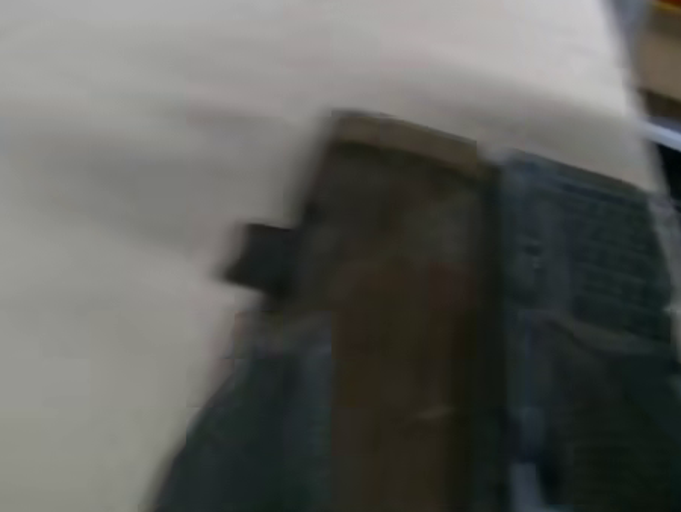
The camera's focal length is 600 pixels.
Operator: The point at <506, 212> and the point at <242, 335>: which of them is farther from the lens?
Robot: the point at <506, 212>
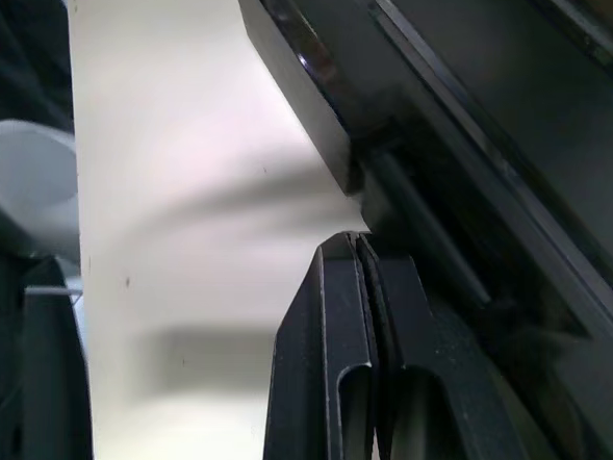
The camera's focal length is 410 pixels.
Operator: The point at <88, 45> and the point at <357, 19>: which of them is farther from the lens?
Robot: the point at <88, 45>
